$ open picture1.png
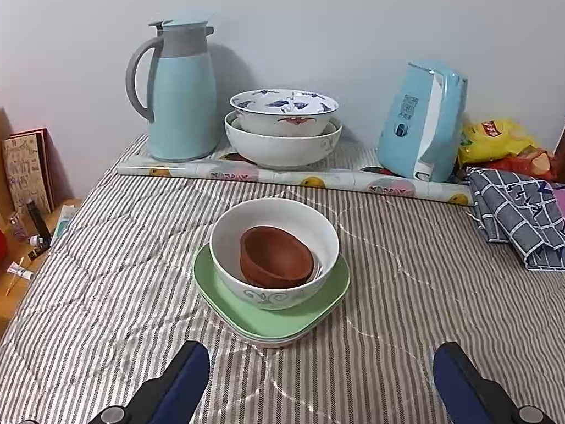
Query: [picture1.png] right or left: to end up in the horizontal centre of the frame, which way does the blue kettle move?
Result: Right
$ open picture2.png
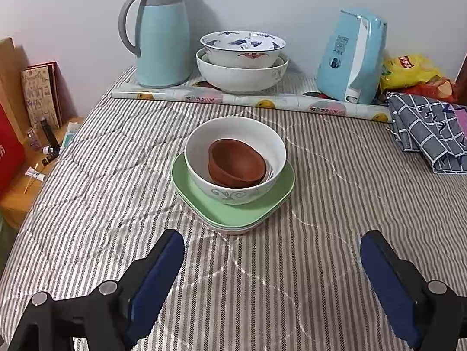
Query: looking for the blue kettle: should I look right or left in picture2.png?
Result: Left
